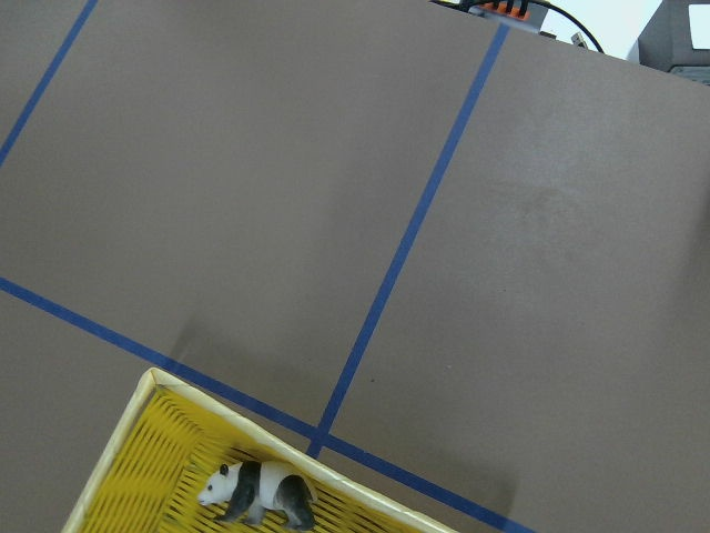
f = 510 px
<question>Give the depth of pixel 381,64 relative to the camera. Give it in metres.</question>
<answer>0.475 m</answer>
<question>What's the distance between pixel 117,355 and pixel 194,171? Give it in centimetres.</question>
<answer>17.5 cm</answer>
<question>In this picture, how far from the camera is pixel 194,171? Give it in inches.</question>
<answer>18.4 in</answer>
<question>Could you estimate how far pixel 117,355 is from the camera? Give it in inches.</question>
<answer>17.2 in</answer>
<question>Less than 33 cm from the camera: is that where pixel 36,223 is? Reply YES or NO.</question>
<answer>NO</answer>
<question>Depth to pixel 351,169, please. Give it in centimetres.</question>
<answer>45.7 cm</answer>
